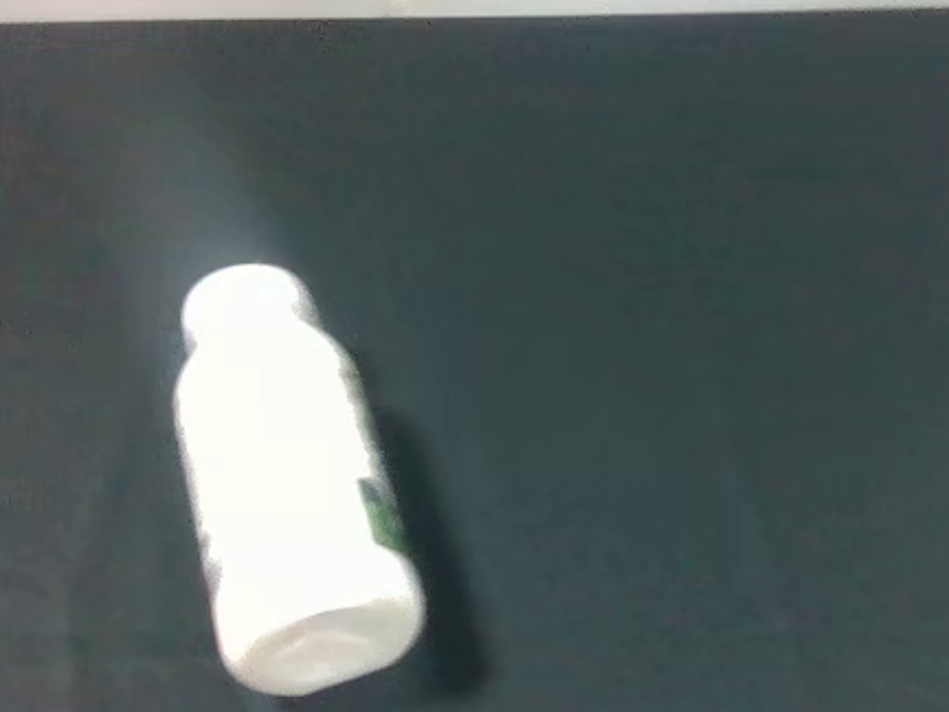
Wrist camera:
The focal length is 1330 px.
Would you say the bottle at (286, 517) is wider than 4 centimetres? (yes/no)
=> Yes.
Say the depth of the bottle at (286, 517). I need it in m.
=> 0.395 metres.
